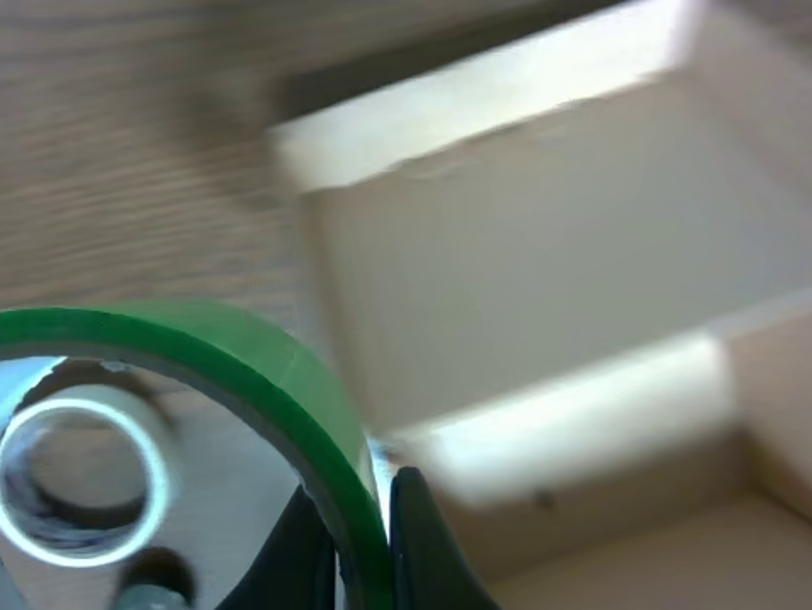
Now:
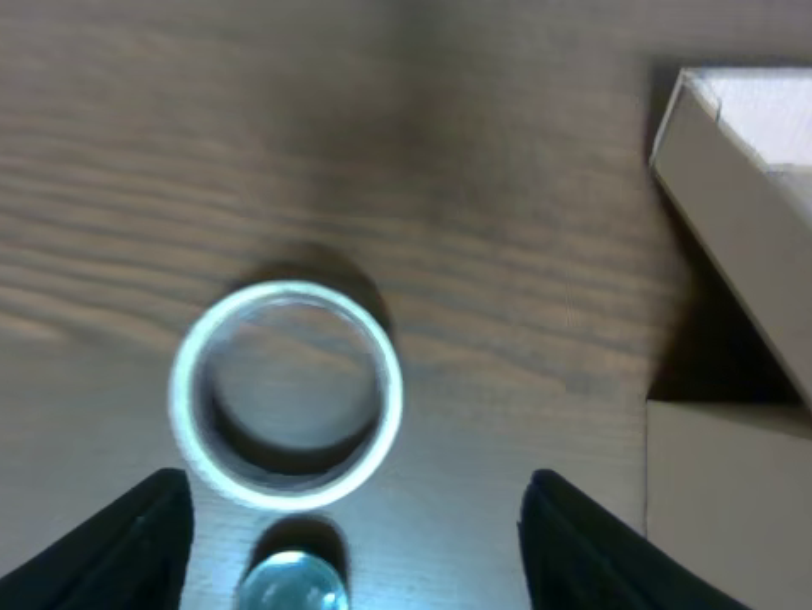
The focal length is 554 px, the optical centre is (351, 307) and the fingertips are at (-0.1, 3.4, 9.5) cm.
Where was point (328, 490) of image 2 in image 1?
[133, 539]
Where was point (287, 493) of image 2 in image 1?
[105, 550]
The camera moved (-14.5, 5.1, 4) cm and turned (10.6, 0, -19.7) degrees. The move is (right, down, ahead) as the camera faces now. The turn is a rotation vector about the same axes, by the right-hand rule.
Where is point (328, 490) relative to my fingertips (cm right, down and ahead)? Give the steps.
Match in image 1: (133, 539)
Lens distortion: small
Corrected for the turn = (133, 539) rotated by (-10.6, 0, 19.7) degrees = (24, 569)
Disparity in x = 24 − 328 = -304 px
Pixels from centre = 24 − 351 = -327 px
Depth = (focal length × move right − pixels from centre × move ahead) ÷ disparity = (554 × (-14.5) − (-327) × 4) ÷ (-304) = (-8033 − (-1308)) ÷ (-304) = -6725 ÷ (-304) = 22.1 cm
Right of the camera = (x − centre x) × depth ÷ focal length = (328 − 351) × 22.1 ÷ 554 = -0.9 cm
Down from the camera = (y − centre y) × depth ÷ focal length = (490 − 307) × 22.1 ÷ 554 = 7.3 cm
From the fingertips = (right, down, depth) − fingertips = (-0.9, 7.3, 22.1) − (-0.1, 3.4, 9.5) = (-0.8, 3.9, 12.6) cm
If I closed now, would that point be between the fingertips? no
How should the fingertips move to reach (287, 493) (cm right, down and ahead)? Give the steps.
Match in image 1: (105, 550)
Lens distortion: small
Corrected for the turn = (105, 550) rotated by (-10.6, 0, 19.7) degrees = (-9, 571)
Disparity in x = -9 − 287 = -296 px
Pixels from centre = -9 − 351 = -360 px
Depth = (focal length × move right − pixels from centre × move ahead) ÷ disparity = (554 × (-14.5) − (-360) × 4) ÷ (-296) = (-8033 − (-1440)) ÷ (-296) = -6593 ÷ (-296) = 22.3 cm
Right of the camera = (x − centre x) × depth ÷ focal length = (287 − 351) × 22.3 ÷ 554 = -2.6 cm
Down from the camera = (y − centre y) × depth ÷ focal length = (493 − 307) × 22.3 ÷ 554 = 7.5 cm
From the fingertips = (right, down, depth) − fingertips = (-2.6, 7.5, 22.3) − (-0.1, 3.4, 9.5) = (-2.5, 4.1, 12.8) cm
If I closed now, would that point be between the fingertips? no
